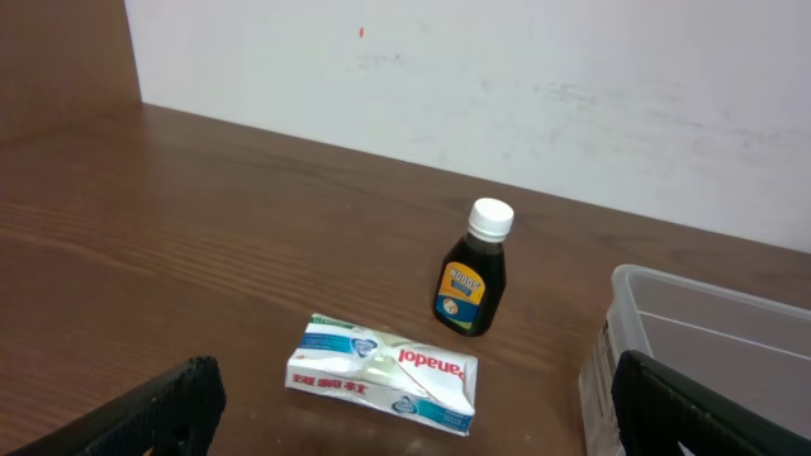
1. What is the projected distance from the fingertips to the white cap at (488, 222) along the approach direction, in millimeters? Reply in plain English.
In the pointing direction, the distance still to close between the jaws and the white cap at (488, 222) is 192 mm.
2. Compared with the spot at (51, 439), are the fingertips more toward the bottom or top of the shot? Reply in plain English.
The fingertips are closer to the top edge than the spot at (51, 439).
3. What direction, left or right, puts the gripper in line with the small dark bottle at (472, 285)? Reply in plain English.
Measured against the claw, the small dark bottle at (472, 285) lies right.
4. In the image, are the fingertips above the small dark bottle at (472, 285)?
No.
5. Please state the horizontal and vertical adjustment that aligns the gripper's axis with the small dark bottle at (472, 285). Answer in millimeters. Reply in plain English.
To center the small dark bottle at (472, 285) on the tool axis, the gripper moves 48 mm right and 105 mm down.
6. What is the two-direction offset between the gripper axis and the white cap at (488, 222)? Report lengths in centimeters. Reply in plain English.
In the gripper frame, pointing the fingers straight at the white cap at (488, 222) calls for a shift of 5.6 cm right and 5.1 cm down.
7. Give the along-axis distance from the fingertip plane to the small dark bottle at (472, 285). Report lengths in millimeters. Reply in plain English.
Projected onto the approach axis, the distance from the fingertips to the small dark bottle at (472, 285) comes to 193 mm.
